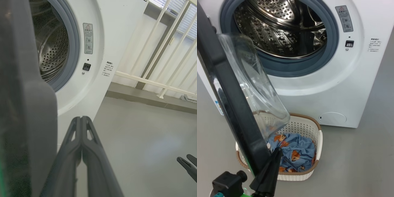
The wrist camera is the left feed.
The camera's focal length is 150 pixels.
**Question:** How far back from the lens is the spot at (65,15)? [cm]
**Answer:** 34.8

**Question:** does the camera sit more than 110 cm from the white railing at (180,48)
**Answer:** yes

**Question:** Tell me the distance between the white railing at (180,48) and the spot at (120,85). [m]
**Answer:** 0.668

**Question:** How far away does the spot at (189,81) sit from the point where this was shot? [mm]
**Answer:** 1795

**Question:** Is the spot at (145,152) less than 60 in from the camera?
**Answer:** yes

